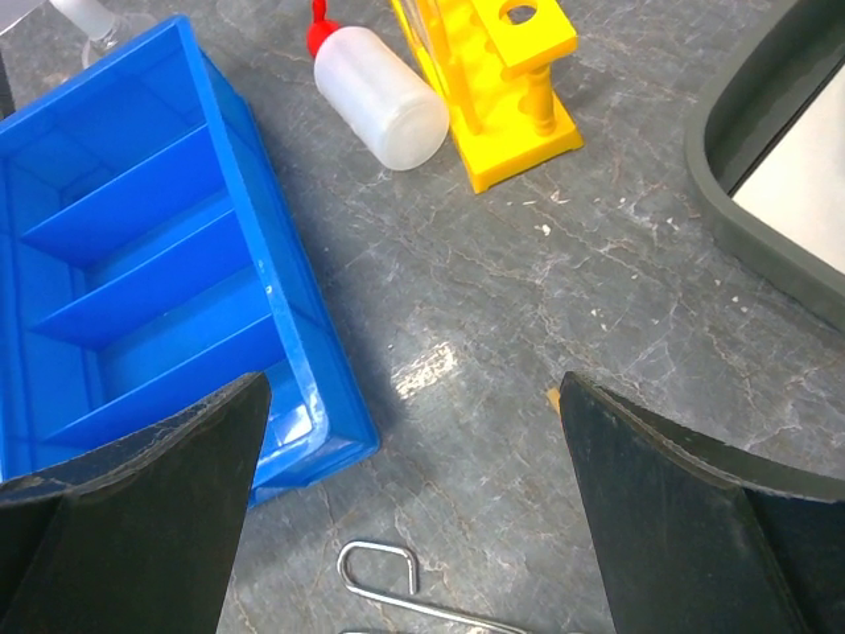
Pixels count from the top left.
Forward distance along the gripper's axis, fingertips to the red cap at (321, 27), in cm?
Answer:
34.5 centimetres.
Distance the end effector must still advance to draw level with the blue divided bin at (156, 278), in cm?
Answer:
17.0 centimetres.
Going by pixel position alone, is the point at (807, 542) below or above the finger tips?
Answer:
Below.
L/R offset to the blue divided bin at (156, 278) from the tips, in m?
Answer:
0.178 metres left.
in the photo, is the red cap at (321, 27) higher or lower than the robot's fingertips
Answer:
Higher.
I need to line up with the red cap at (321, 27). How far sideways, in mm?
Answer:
71 millimetres left.
